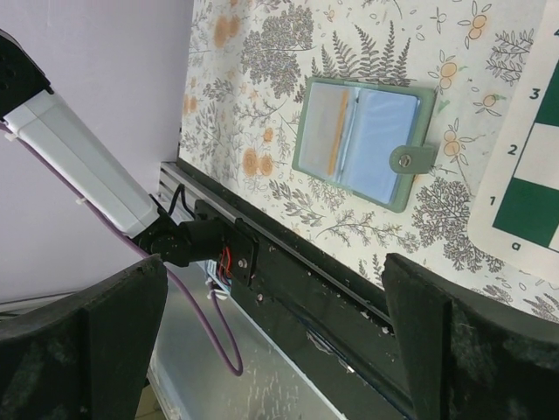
[request] How much greater is the camera distance to pixel column 175, row 92 than to pixel column 363, row 272 in millimetres? A rough figure will do. Just the number.
[reply] 411
[request] Estimate the camera's range to pixel column 227, row 328. Report lengths in millimetres. A rough figure will do. Just the number.
[reply] 596
[request] Give the 3D distance separating pixel column 175, row 92 and pixel column 227, row 328. Report lengths in millimetres. A rough figure will do. Just the number.
[reply] 488
[request] Which sits in front relative to the camera, pixel column 350, row 163 or pixel column 231, row 258?
[reply] pixel column 350, row 163
[request] Where along the depth axis is pixel column 258, row 191, counting from the camera in millimetres? A rough figure will do. Just the number.
[reply] 516
[request] What distance is pixel column 218, row 59 from the camera at in millimetres? A rough figure will do. Just the number.
[reply] 592
[request] Report the point-to-point distance between pixel column 231, row 258 and pixel column 258, row 191. Report lengths in millimetres. A rough figure will do. Just the number.
[reply] 121
